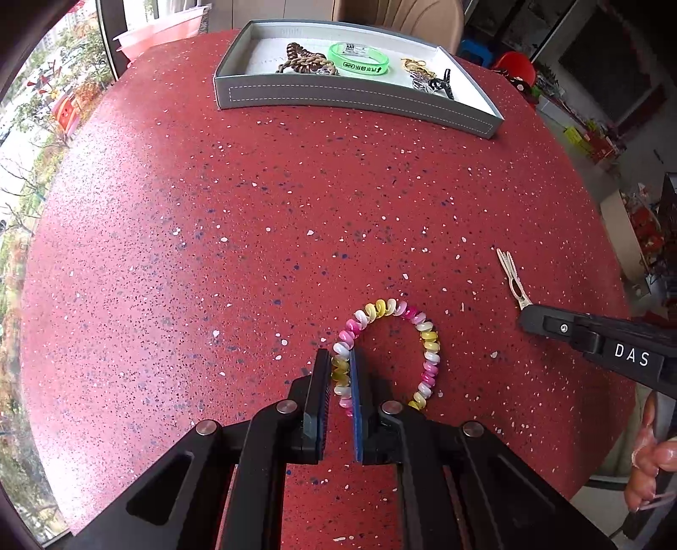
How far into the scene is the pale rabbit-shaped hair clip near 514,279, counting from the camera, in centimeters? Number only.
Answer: 17.3
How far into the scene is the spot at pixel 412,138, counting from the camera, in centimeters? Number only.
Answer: 19.9
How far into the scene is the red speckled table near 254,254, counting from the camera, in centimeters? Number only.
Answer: 14.2
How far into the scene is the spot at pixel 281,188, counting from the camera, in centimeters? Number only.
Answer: 15.8
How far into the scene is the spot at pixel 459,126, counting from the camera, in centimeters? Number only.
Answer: 21.5
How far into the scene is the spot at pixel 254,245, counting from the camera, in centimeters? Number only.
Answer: 14.4
